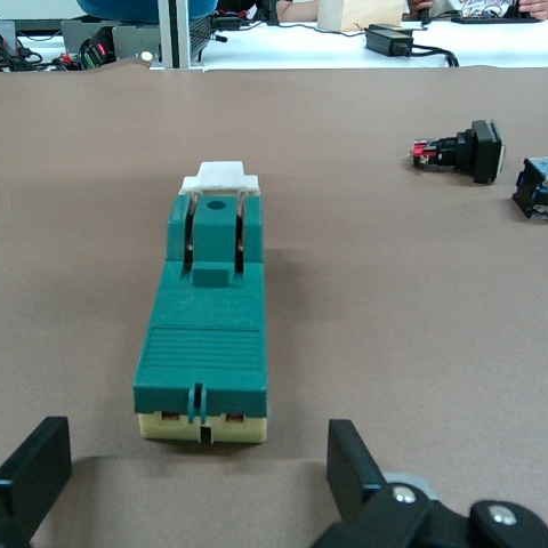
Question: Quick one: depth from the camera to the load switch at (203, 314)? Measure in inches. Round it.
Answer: 7 in

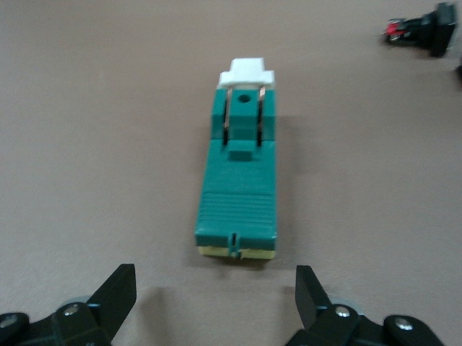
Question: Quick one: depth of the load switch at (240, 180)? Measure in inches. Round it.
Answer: 6 in

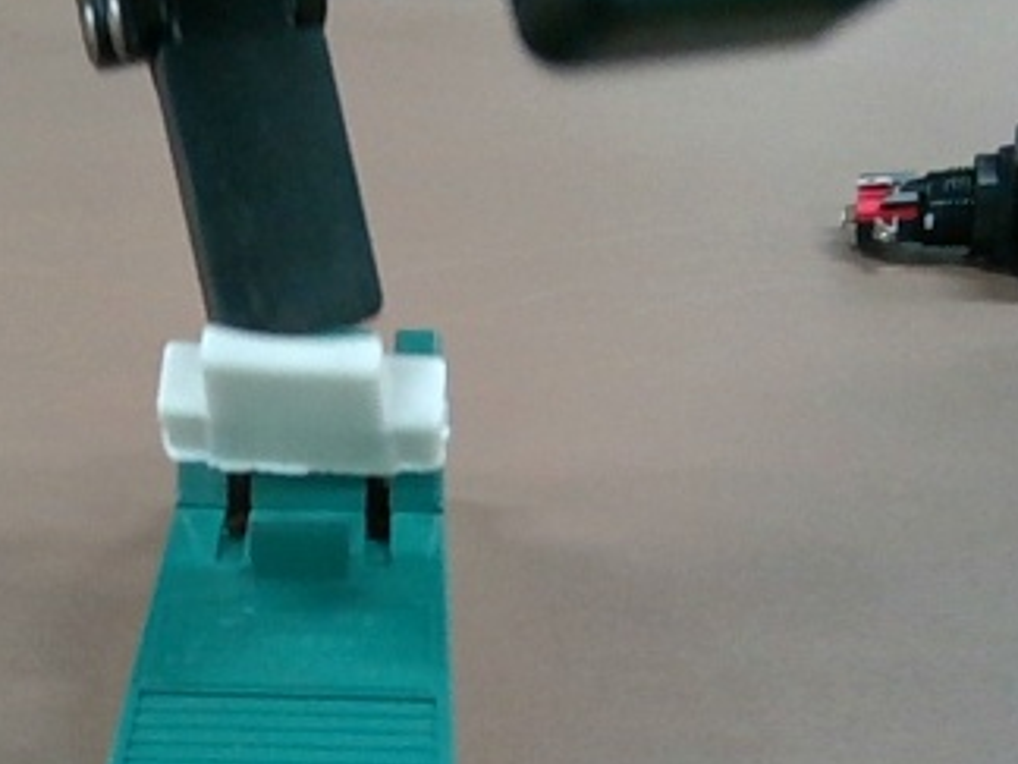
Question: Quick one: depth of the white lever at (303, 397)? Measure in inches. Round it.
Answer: 7 in

